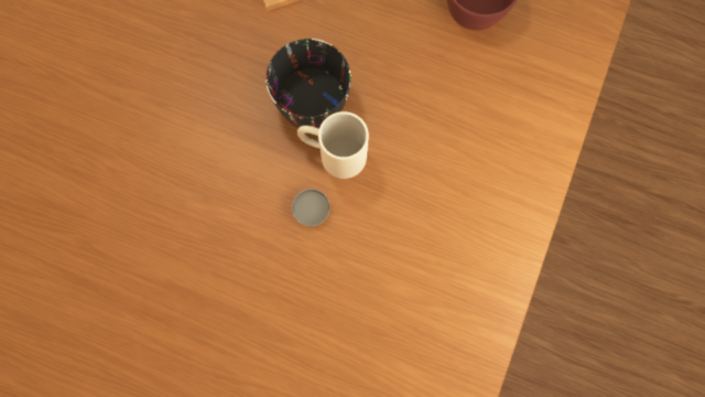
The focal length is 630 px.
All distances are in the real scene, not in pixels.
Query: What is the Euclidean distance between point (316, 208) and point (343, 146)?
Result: ~10.8 centimetres.
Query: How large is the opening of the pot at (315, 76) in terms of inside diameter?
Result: ~12.1 centimetres.
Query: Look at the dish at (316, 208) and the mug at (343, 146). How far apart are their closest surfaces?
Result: ~3.3 centimetres.
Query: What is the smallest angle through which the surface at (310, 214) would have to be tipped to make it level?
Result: ~0 degrees.
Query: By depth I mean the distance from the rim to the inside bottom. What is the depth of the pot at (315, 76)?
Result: ~7.9 centimetres.
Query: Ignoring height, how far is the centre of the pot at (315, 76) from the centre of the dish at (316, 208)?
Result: ~17.9 centimetres.
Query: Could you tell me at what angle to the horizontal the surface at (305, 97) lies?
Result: ~0 degrees.
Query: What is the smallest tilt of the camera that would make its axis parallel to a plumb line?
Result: ~13 degrees.
